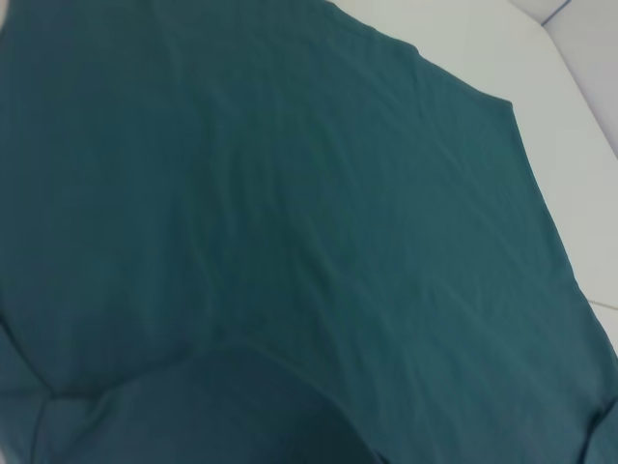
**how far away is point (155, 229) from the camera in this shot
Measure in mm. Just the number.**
305

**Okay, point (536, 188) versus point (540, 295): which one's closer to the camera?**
point (540, 295)

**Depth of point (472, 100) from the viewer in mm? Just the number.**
667

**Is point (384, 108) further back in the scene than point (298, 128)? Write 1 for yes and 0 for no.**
1

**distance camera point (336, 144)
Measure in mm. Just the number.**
456

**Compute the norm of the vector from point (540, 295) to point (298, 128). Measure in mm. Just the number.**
259

